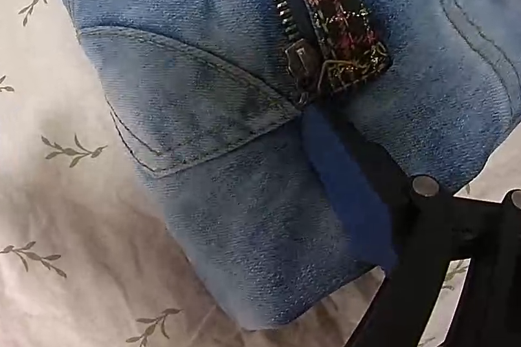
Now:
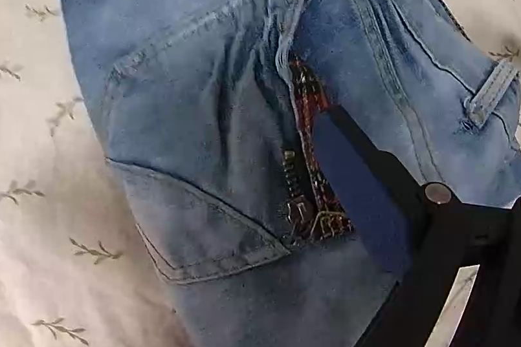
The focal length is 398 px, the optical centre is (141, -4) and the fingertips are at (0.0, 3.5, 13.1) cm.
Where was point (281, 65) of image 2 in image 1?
out of view
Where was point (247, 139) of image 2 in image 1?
out of view
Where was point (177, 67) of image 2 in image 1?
out of view
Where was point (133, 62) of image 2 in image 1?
out of view
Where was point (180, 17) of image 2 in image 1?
out of view
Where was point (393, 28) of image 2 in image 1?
out of view
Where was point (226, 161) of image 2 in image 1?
[208, 2]
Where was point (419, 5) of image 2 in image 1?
out of view
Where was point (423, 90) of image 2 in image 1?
out of view
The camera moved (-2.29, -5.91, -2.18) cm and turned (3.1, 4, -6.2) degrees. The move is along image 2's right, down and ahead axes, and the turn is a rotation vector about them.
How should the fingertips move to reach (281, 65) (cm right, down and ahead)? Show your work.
Same point in image 1: out of view, so can't triangulate
Depth ≈ 15.0 cm
Right of the camera ≈ 5.5 cm
Down from the camera ≈ 2.8 cm
Offset = (right, down, depth) - fingertips = (5.5, 2.8, 15.0) - (0.0, 3.5, 13.1) = (5.5, -0.7, 1.9) cm
Would the fingertips close on that exact spot? no
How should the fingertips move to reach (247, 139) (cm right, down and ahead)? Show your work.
Same point in image 1: out of view, so can't triangulate
Depth ≈ 14.3 cm
Right of the camera ≈ 4.1 cm
Down from the camera ≈ 5.5 cm
Offset = (right, down, depth) - fingertips = (4.1, 5.5, 14.3) - (0.0, 3.5, 13.1) = (4.1, 2.0, 1.2) cm
Would the fingertips close on that exact spot? no
